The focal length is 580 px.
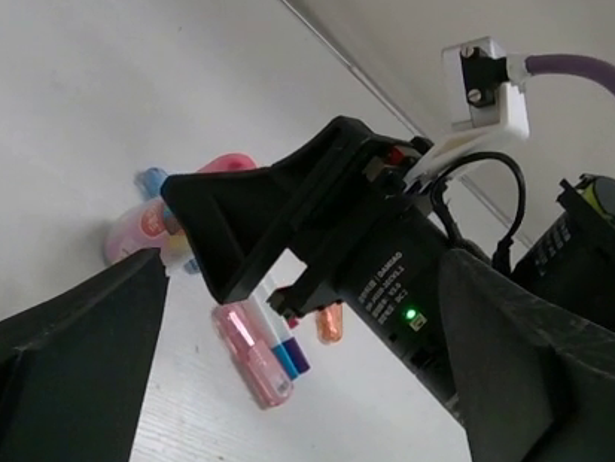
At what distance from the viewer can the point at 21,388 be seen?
8.2 cm

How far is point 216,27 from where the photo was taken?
1.810ft

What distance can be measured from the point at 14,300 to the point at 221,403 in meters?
0.155

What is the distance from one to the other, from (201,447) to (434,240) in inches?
9.33

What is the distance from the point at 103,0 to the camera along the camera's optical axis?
461 mm

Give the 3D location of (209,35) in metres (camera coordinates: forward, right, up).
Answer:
(0.541, -0.092, 0.185)

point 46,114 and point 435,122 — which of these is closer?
point 46,114

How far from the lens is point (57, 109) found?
0.399m

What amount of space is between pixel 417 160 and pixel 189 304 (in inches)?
9.15

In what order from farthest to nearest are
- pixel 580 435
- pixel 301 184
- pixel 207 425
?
pixel 207 425
pixel 301 184
pixel 580 435

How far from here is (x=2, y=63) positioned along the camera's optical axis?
380 millimetres

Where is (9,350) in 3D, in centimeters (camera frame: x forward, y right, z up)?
(8.5, -4.3, -1.7)

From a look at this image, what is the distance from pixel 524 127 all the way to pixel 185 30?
37.2 cm

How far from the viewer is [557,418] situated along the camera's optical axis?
7.7cm

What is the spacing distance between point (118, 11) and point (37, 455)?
1.481ft

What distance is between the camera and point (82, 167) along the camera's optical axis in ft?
1.302

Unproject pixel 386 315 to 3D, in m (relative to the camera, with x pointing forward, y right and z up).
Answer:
(0.250, 0.034, -0.036)

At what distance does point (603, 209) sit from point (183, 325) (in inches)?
11.76

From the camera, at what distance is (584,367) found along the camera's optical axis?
0.072 meters

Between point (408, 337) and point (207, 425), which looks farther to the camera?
point (207, 425)

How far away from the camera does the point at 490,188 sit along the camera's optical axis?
880 mm

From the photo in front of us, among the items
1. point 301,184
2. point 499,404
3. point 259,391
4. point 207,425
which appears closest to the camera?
point 499,404

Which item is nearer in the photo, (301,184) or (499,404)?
(499,404)
